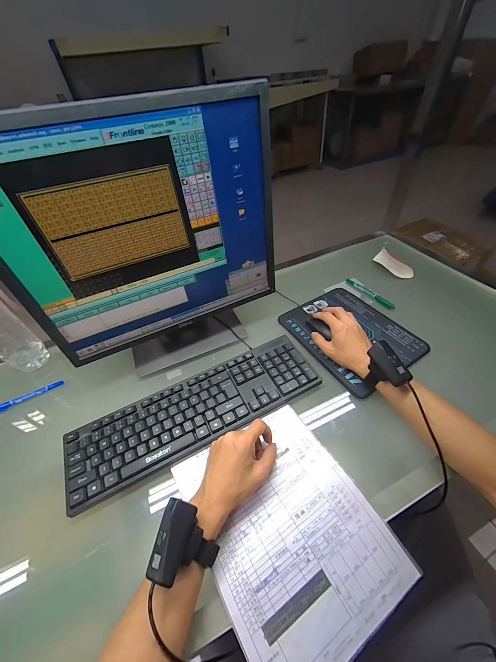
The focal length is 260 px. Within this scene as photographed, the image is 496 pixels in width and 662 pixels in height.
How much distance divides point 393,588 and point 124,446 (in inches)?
15.75

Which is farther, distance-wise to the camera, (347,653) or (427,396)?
(427,396)

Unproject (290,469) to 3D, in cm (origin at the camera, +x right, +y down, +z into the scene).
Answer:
(6.4, 20.8, 38.8)

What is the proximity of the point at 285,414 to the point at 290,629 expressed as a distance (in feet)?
0.811

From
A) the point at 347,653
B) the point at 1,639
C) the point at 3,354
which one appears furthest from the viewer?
the point at 3,354

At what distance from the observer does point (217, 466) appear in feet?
1.139

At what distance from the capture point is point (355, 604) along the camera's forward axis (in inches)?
11.66

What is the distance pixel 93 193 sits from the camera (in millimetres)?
328

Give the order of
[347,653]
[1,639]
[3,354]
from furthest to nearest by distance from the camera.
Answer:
[3,354], [1,639], [347,653]

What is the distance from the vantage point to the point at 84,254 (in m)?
0.361

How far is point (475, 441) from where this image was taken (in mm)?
340

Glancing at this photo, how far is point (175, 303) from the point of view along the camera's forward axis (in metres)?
0.469

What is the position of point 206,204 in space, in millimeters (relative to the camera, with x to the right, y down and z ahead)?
(-63, -194, 395)

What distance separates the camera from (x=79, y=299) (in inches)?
15.40

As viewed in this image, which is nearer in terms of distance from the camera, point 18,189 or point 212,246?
point 18,189

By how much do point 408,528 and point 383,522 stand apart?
10.41 inches

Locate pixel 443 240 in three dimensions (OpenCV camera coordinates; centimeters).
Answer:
(94.7, -44.1, 125.0)

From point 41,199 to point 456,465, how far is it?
63.4 cm

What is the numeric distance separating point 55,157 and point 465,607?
910mm

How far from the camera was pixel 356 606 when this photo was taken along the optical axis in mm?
295

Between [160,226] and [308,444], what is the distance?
15.99 inches

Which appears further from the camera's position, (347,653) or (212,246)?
(212,246)

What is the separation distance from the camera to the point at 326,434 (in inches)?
16.62
